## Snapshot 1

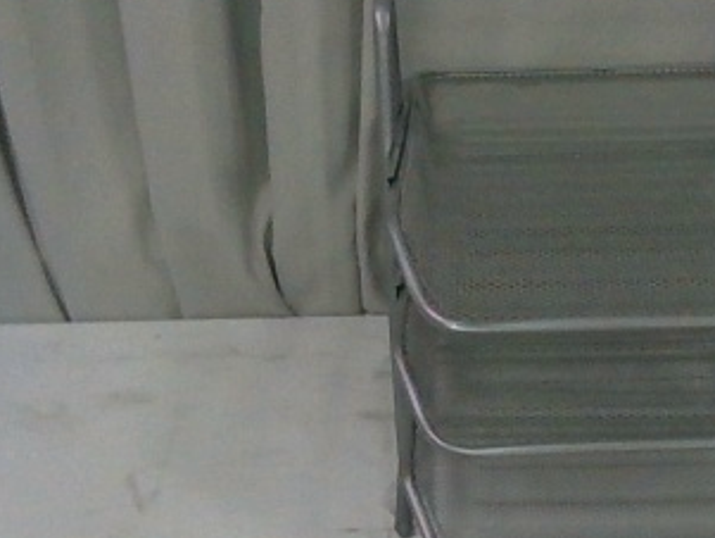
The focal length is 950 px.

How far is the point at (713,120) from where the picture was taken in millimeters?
709

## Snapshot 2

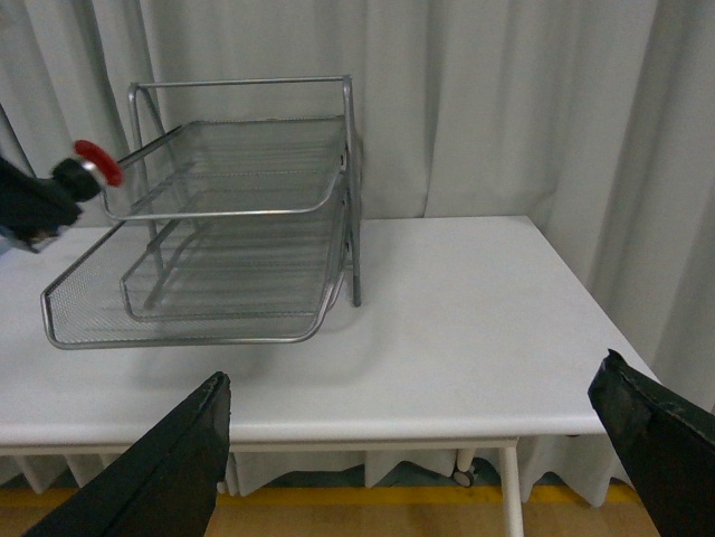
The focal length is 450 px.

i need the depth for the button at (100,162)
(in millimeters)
308

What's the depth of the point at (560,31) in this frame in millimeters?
605

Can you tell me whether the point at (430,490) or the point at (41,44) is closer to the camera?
point at (41,44)

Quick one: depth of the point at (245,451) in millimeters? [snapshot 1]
594

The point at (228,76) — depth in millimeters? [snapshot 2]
651

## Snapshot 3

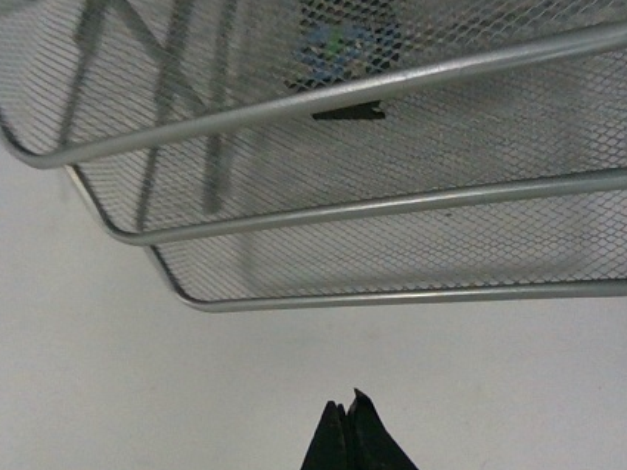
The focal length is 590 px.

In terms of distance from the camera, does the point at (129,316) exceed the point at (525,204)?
Yes

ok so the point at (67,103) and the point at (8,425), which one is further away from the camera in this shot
point at (8,425)

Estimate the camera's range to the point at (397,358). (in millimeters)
293

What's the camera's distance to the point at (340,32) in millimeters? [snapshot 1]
634

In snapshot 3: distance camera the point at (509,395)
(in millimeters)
266

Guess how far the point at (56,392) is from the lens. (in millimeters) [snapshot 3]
380

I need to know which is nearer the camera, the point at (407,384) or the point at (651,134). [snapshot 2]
point at (407,384)

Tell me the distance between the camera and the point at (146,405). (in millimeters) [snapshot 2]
443

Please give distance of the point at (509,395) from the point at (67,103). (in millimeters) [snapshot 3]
230

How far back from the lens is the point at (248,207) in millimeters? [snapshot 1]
702

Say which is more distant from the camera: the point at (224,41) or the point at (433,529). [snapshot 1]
point at (224,41)

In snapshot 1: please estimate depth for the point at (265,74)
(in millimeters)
645

